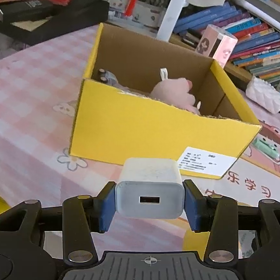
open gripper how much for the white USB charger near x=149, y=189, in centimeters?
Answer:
About 3.7 centimeters
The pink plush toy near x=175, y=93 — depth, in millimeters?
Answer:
About 391 millimeters
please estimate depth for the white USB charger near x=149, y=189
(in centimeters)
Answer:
About 12.6 centimeters
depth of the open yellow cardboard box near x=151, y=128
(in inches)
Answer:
About 11.1 inches
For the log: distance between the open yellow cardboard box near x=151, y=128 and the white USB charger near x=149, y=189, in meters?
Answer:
About 0.159 meters
